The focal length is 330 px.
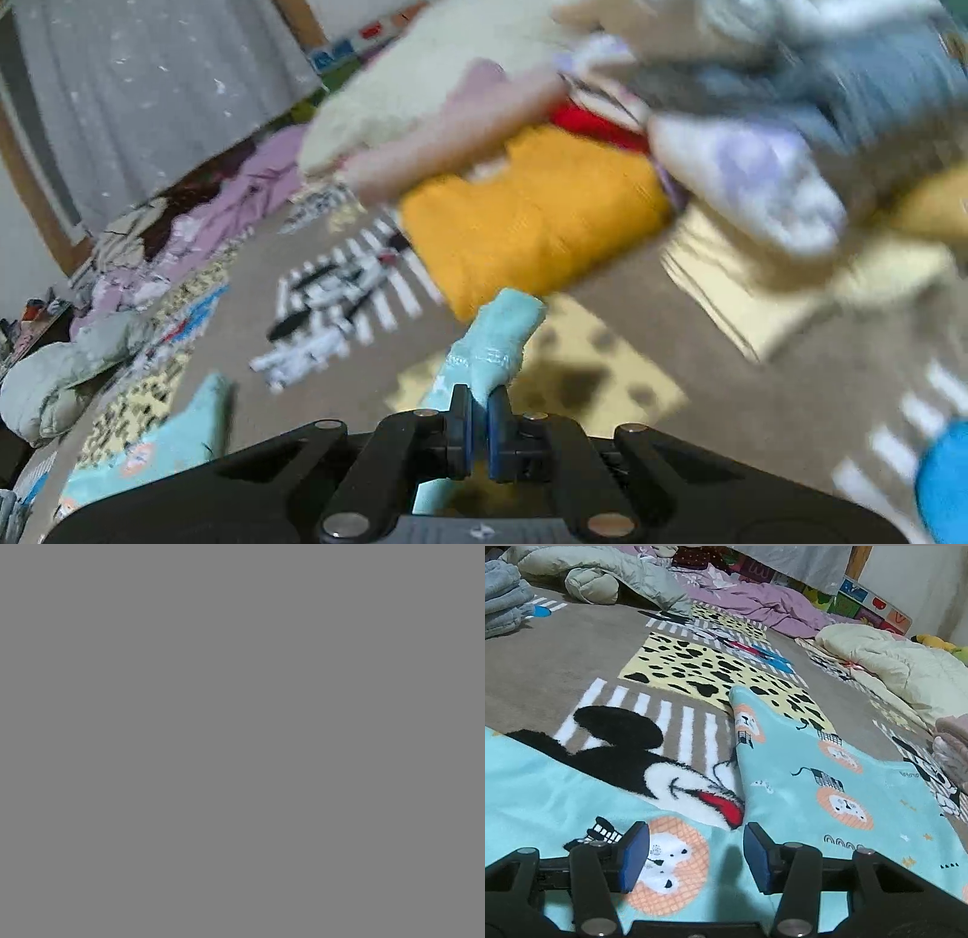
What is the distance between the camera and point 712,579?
119.5 centimetres

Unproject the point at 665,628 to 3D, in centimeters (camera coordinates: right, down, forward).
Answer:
(-11.3, -21.6, 59.6)

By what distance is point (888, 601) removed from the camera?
1626 mm

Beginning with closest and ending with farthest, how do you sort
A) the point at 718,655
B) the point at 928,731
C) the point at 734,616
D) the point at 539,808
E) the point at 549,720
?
the point at 539,808
the point at 549,720
the point at 718,655
the point at 928,731
the point at 734,616

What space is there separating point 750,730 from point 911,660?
95.2 cm

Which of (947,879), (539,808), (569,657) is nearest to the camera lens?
(539,808)

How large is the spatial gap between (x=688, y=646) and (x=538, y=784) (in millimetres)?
445

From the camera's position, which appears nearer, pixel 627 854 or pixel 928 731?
pixel 627 854

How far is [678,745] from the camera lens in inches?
10.70

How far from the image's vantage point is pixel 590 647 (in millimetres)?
390

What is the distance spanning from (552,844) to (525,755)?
6.6 centimetres

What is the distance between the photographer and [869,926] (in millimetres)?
56

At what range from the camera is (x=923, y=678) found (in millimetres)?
924

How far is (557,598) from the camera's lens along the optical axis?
0.541 m

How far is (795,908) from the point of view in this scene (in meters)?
0.065

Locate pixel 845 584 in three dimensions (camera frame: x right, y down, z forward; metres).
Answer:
(0.655, -0.848, 1.560)

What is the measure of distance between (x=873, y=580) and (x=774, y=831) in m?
1.853

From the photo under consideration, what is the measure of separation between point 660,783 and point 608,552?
0.643 meters

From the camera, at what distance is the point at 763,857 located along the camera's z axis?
103 millimetres

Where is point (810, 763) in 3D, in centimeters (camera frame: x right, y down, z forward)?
(8.5, 2.1, 32.7)

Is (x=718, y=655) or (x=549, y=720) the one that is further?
(x=718, y=655)

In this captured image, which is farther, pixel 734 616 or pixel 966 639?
pixel 966 639

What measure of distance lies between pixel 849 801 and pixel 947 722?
0.546 metres
